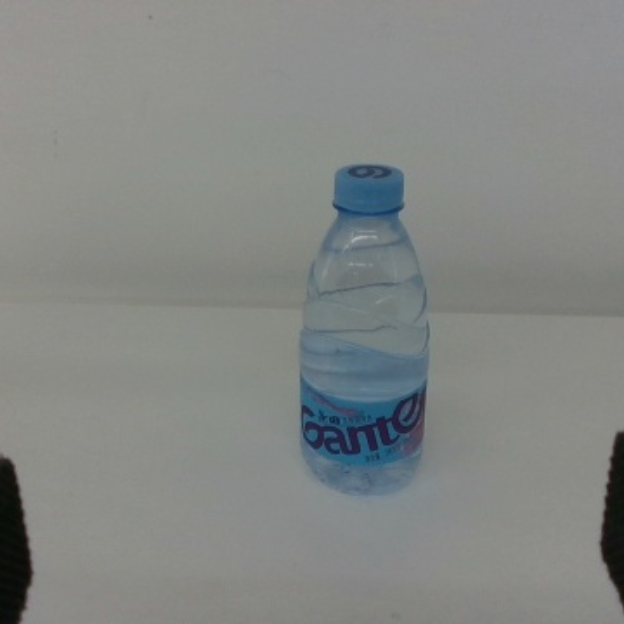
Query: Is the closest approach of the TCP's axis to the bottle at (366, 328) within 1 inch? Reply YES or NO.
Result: NO
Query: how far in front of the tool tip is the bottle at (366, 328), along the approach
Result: 22.4 centimetres more.
